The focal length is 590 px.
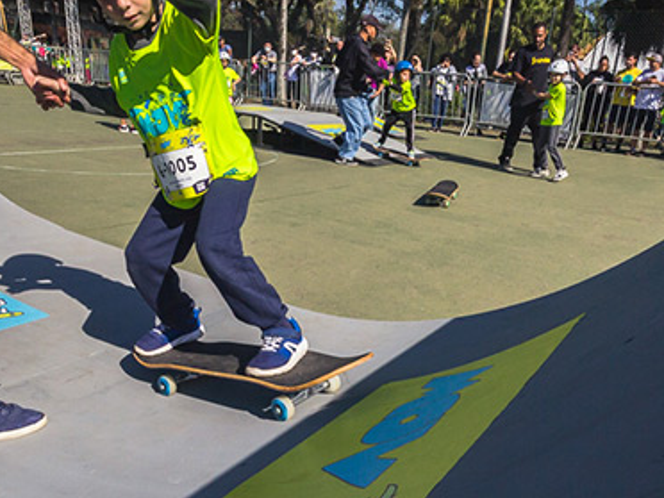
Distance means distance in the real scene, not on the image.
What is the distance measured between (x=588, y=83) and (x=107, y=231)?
1142 cm

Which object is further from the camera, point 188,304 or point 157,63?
point 188,304

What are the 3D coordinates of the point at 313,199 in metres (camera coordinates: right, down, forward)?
(-0.20, -0.55, 6.67)

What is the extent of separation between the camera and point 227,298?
7.77 ft

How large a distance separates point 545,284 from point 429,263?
0.90 meters

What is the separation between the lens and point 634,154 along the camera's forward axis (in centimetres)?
1230

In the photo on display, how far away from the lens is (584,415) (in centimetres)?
129

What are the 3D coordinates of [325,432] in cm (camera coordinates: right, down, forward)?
(-2, 69, 219)

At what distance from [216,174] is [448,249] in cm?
314

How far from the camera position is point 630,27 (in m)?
21.2

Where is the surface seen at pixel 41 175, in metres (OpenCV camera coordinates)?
(-3.35, -0.83, 7.06)

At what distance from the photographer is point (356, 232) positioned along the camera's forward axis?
5.41m

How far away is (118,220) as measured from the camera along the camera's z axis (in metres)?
5.37

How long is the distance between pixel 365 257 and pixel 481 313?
1449 millimetres

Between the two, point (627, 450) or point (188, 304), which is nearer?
point (627, 450)

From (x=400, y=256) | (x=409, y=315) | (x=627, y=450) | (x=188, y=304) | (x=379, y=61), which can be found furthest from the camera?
(x=379, y=61)

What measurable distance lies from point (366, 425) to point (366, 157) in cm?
780

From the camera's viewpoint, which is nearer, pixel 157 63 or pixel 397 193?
pixel 157 63

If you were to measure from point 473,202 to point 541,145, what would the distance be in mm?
2573

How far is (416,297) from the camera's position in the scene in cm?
396

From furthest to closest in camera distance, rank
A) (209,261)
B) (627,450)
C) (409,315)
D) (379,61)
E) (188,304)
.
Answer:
1. (379,61)
2. (409,315)
3. (188,304)
4. (209,261)
5. (627,450)

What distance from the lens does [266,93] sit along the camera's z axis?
71.1ft

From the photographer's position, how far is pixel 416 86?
15154mm
